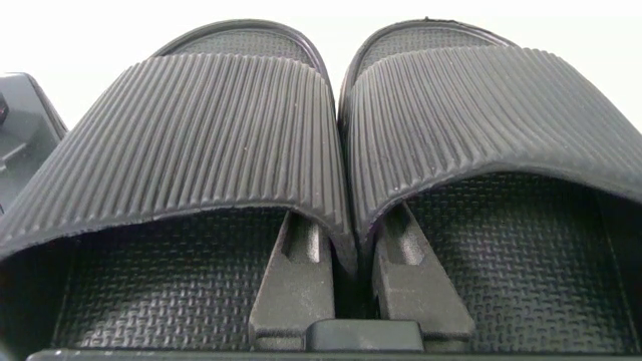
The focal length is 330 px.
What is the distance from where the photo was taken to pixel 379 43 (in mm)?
143

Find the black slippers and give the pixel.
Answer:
[231, 130]

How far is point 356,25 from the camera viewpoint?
416 mm

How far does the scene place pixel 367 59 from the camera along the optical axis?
0.437 ft

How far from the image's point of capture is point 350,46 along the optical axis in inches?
16.61

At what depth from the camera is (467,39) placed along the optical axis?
5.54 inches

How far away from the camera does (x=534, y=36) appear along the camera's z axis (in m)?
0.36

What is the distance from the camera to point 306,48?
0.13 metres
